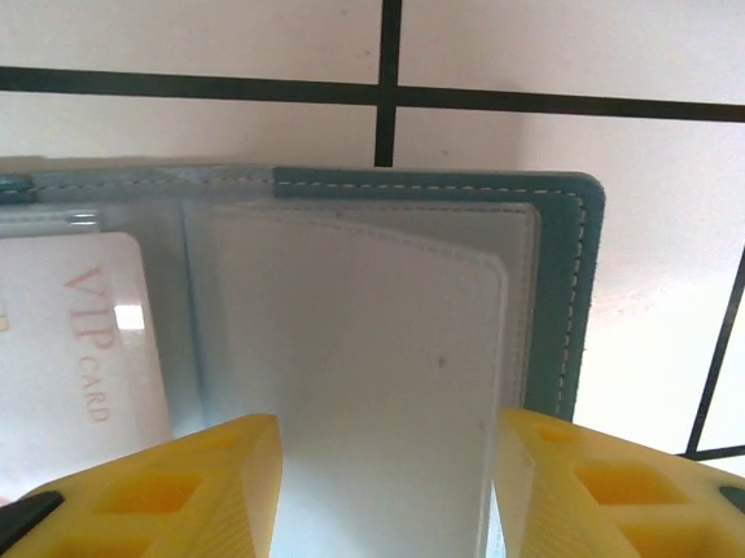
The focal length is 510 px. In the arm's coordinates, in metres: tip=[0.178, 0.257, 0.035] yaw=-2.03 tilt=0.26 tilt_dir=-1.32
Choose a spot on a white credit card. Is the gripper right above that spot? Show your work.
White credit card: pixel (62, 395)
Spot straight below the gripper: (362, 368)
Gap right in the picture ≈ -0.057 m
Gap up in the picture ≈ 0.010 m (as if seen from straight overhead; perspective puts the point's pixel below the landing spot)
Picture right, in the arm's axes = (cos(yaw), sin(yaw)) = (cos(-2.03), sin(-2.03)) = (-0.443, -0.896)
Picture up, in the arm's axes = (-sin(yaw), cos(yaw)) = (0.896, -0.443)
Move = gap right × picture right + gap up × picture up = -0.057 × (-0.443, -0.896) + 0.010 × (0.896, -0.443) = (0.034, 0.047) m
Target = tip + move = (0.178, 0.257) + (0.034, 0.047) = (0.212, 0.304) m
Length of the move = √(0.034² + 0.047²) = 0.058 m
Lined up (within 0.02 m)? 0.058 ≥ 0.02, so no
